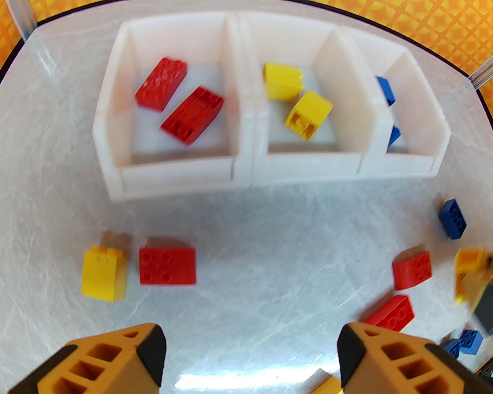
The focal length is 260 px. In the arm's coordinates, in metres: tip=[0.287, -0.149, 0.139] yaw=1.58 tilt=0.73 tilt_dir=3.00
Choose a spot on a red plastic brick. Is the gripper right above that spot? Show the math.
Red plastic brick: pixel (201, 107)
Going straight down, the gripper lands at: (212, 295)
Gap right in the image ≈ -0.016 m
Gap up in the image ≈ 0.172 m
Image right, in the arm's axes = (cos(yaw), sin(yaw)) = (cos(1.58), sin(1.58)) = (-0.009, 1.000)
Image up, in the arm's axes = (-sin(yaw), cos(yaw)) = (-1.000, -0.009)
Move = gap right * image right + gap up * image up = -0.016 * (-0.009, 1.000) + 0.172 * (-1.000, -0.009) = (-0.172, -0.018) m
Goal = tip + move = (0.287, -0.149) + (-0.172, -0.018) = (0.115, -0.167) m
Length of the move = sqrt((-0.172)^2 + (-0.018)^2) = 0.173 m
Lined up (within 0.02 m)? 0.173 >= 0.02, so no
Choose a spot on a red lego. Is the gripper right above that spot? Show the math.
Red lego: pixel (163, 266)
Going straight down, the gripper lands at: (212, 295)
Gap right in the image ≈ -0.042 m
Gap up in the image ≈ 0.024 m
Image right, in the arm's axes = (cos(yaw), sin(yaw)) = (cos(1.58), sin(1.58)) = (-0.009, 1.000)
Image up, in the arm's axes = (-sin(yaw), cos(yaw)) = (-1.000, -0.009)
Move = gap right * image right + gap up * image up = -0.042 * (-0.009, 1.000) + 0.024 * (-1.000, -0.009) = (-0.024, -0.042) m
Goal = tip + move = (0.287, -0.149) + (-0.024, -0.042) = (0.263, -0.191) m
Length of the move = sqrt((-0.024)^2 + (-0.042)^2) = 0.048 m
Lined up (within 0.02 m)? 0.048 >= 0.02, so no
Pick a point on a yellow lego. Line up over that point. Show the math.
Yellow lego: pixel (105, 266)
Going straight down, the gripper lands at: (212, 295)
Gap right in the image ≈ -0.091 m
Gap up in the image ≈ 0.022 m
Image right, in the arm's axes = (cos(yaw), sin(yaw)) = (cos(1.58), sin(1.58)) = (-0.009, 1.000)
Image up, in the arm's axes = (-sin(yaw), cos(yaw)) = (-1.000, -0.009)
Move = gap right * image right + gap up * image up = -0.091 * (-0.009, 1.000) + 0.022 * (-1.000, -0.009) = (-0.021, -0.091) m
Goal = tip + move = (0.287, -0.149) + (-0.021, -0.091) = (0.266, -0.240) m
Length of the move = sqrt((-0.021)^2 + (-0.091)^2) = 0.093 m
Lined up to begin with (within 0.02 m)? 0.093 >= 0.02, so no
